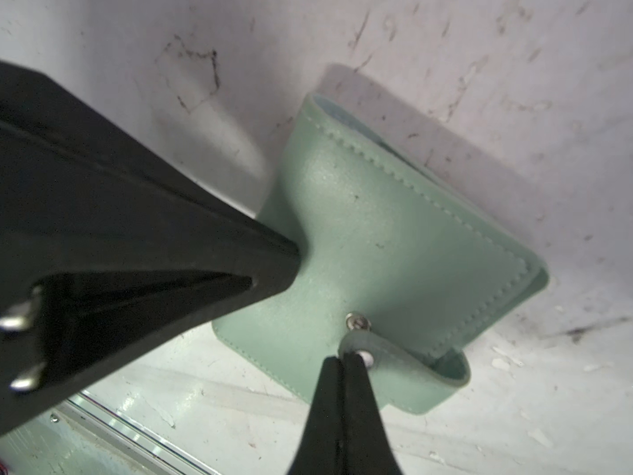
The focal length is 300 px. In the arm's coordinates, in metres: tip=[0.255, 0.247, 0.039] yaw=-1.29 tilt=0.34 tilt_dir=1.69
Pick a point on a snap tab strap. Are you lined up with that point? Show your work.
Snap tab strap: at (407, 371)
Going straight down, the gripper lands at: (352, 345)
Offset right in the picture ≈ 0.020 m
Offset up in the picture ≈ 0.000 m
Picture right, in the arm's axes = (cos(yaw), sin(yaw)) = (cos(-1.29), sin(-1.29)) = (0.277, -0.961)
Picture up, in the arm's axes = (-sin(yaw), cos(yaw)) = (0.961, 0.277)
Move = offset right · picture right + offset up · picture up = 0.020 · (0.277, -0.961) + 0.000 · (0.961, 0.277) = (0.006, -0.019) m
Target = tip + move = (0.255, 0.247) + (0.006, -0.019) = (0.261, 0.228) m
Distance to move = √(0.006² + (-0.019)²) = 0.01992 m
Lined up (within 0.02 m)? 0.01992 < 0.02, so yes
